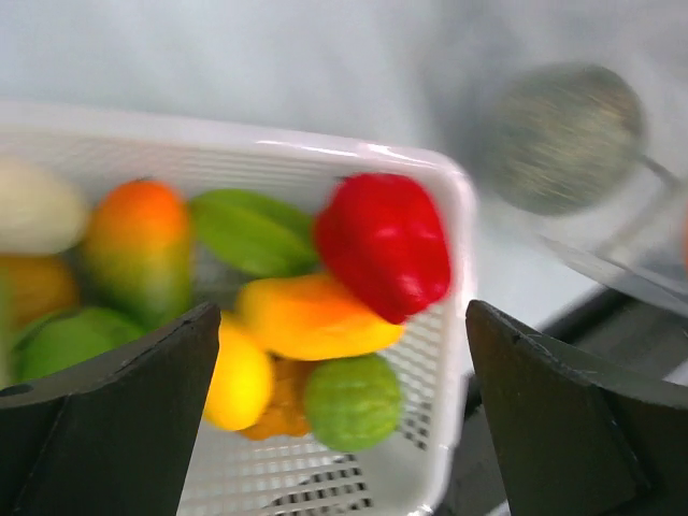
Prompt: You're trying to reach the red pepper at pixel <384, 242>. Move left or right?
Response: Right, as far as I can tell.

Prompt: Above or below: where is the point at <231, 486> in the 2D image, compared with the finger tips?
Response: In the 2D image, the point at <231, 486> is below the finger tips.

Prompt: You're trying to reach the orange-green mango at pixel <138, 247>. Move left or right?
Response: Left, as far as I can tell.

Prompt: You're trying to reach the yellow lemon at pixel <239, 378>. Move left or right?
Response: Left, as far as I can tell.

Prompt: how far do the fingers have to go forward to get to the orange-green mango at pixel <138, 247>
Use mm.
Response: 84 millimeters forward.

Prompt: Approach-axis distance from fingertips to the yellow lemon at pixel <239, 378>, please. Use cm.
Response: 3.1 centimeters forward.

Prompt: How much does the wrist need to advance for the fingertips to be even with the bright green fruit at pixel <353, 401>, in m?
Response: 0.022 meters from the fingertips.

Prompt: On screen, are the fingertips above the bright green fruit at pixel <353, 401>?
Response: Yes.

